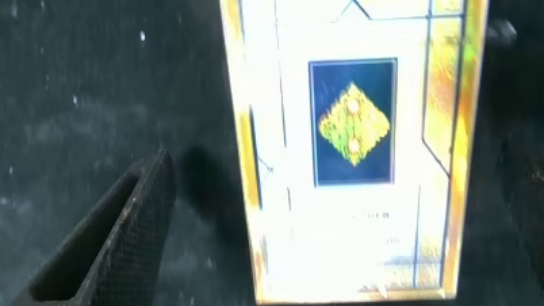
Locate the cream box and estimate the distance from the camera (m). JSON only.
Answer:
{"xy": [355, 123], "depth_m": 0.110}

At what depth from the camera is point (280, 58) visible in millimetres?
105

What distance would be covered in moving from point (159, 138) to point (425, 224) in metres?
0.08

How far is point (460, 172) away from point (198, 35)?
8.0cm

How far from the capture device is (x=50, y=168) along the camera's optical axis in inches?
5.53

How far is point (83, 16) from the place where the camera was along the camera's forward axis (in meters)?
0.12

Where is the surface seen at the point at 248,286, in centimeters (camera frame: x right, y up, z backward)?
(-0.8, -4.7, -15.1)

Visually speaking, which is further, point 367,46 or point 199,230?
point 199,230

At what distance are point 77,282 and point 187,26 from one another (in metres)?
0.07

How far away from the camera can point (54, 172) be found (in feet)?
0.46

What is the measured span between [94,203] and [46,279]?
6.4cm

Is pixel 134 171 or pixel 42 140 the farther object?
pixel 42 140

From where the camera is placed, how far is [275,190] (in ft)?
0.39

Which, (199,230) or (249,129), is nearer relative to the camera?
(249,129)

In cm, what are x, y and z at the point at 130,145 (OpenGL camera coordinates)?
(-4.3, 0.2, -13.6)

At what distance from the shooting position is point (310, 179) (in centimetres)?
11.6

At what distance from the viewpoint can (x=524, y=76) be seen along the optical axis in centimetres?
12.0

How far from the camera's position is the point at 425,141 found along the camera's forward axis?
0.364 feet
